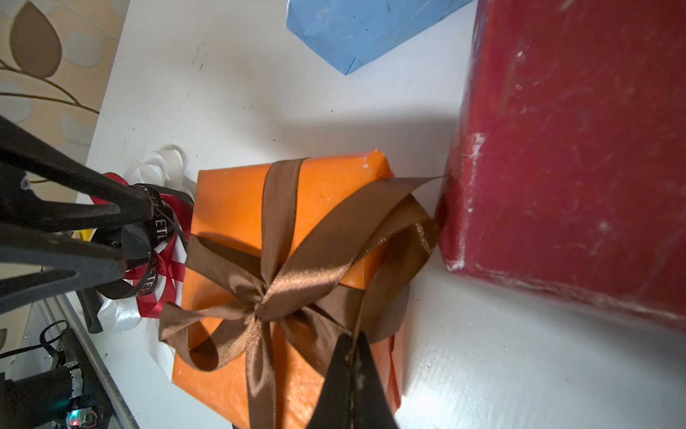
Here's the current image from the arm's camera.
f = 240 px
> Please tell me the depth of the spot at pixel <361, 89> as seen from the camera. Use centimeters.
20.3
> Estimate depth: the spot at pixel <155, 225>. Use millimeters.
293
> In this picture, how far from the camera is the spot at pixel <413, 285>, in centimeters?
16.7
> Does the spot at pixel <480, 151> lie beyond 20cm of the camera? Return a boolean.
false
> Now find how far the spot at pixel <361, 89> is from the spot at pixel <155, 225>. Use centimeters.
28.7
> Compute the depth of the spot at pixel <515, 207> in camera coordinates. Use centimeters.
8.3
